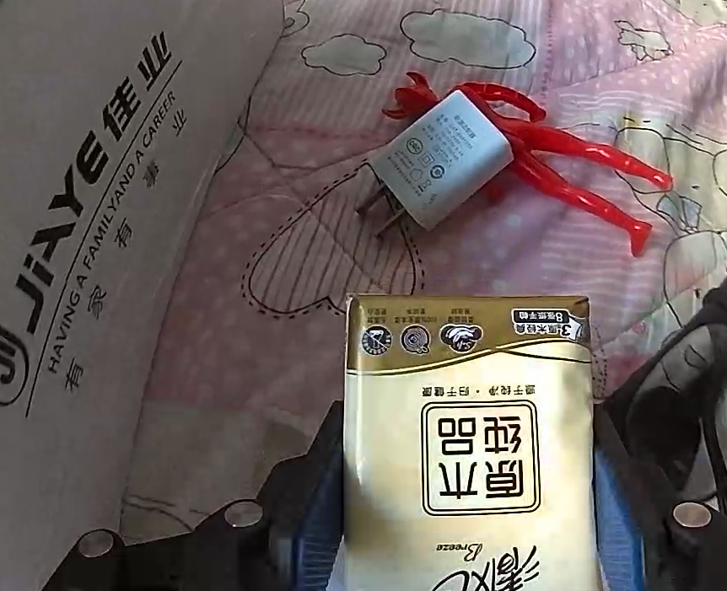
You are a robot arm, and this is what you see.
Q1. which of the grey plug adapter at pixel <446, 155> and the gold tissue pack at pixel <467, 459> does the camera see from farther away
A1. grey plug adapter

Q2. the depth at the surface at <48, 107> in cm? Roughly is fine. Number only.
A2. 9

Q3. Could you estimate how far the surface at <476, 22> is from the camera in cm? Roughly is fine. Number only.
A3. 24

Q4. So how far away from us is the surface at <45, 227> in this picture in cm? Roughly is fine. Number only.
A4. 10

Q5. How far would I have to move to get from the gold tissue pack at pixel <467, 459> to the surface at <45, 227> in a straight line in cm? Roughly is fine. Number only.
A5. 11

